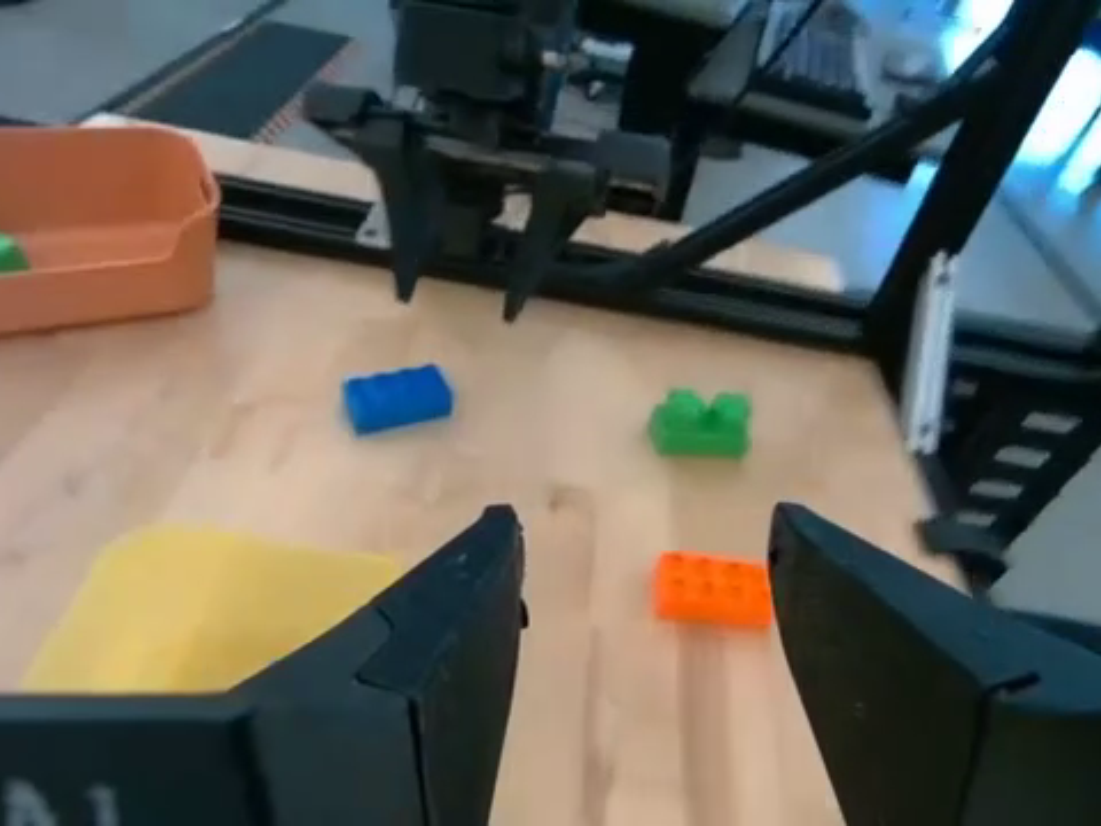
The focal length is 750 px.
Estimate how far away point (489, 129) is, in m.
0.353
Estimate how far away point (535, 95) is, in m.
0.335
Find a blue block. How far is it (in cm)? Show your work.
Pixel: (393, 400)
Endpoints: (348, 408), (451, 388)
Span in pixels = sqrt((451 - 348)**2 + (408 - 388)**2) = 105 px
Physical span ~ 6.5 cm
Depth = focal length * physical span / span in pixels = 750 * 6.5 / 105 = 46.4 cm
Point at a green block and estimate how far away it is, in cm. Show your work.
Pixel: (698, 427)
Endpoints: (650, 422), (746, 425)
Span in pixels = sqrt((746 - 650)**2 + (425 - 422)**2) = 96 px
Physical span ~ 6.3 cm
Depth = focal length * physical span / span in pixels = 750 * 6.3 / 96 = 49.2 cm
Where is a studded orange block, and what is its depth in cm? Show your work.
Pixel: (714, 588)
Endpoints: (711, 623), (716, 559)
Span in pixels = sqrt((716 - 711)**2 + (623 - 559)**2) = 64 px
Physical span ~ 3.4 cm
Depth = focal length * physical span / span in pixels = 750 * 3.4 / 64 = 39.8 cm
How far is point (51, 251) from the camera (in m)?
0.527
